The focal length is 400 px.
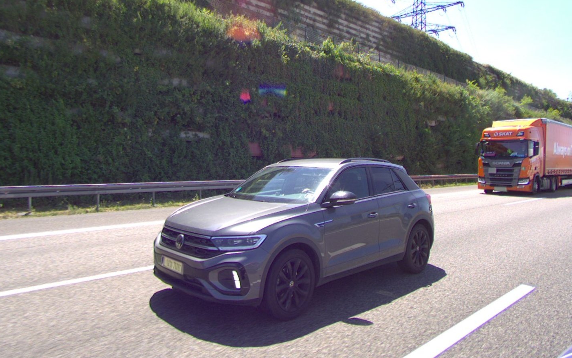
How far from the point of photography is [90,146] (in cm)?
1476

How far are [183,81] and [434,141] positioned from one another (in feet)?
78.1

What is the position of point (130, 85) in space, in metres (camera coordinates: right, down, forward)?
(-6.62, -3.79, 16.25)

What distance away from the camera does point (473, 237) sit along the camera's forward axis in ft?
27.8

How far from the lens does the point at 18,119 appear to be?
501 inches

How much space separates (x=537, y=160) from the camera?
21.8 metres

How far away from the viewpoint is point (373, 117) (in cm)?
2959

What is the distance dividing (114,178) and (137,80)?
441cm

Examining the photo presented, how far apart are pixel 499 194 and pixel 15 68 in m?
21.8

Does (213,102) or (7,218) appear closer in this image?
(7,218)

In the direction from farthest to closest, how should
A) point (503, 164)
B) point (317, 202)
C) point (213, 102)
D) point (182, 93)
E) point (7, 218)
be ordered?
1. point (503, 164)
2. point (213, 102)
3. point (182, 93)
4. point (7, 218)
5. point (317, 202)

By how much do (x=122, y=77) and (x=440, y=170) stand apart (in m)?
27.3

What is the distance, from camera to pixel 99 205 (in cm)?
1243

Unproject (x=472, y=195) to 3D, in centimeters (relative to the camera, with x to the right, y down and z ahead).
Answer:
(857, 74, 1958)

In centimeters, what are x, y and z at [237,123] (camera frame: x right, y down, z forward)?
(-252, -279, 2040)

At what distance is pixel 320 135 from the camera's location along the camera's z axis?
81.9ft

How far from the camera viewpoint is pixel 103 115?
1513 centimetres

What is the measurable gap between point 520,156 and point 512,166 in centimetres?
64

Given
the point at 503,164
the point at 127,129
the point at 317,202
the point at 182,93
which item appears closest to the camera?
the point at 317,202

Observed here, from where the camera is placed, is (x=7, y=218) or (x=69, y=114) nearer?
(x=7, y=218)

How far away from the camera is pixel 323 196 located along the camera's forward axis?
15.3 feet

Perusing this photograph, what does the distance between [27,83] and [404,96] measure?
27.7m
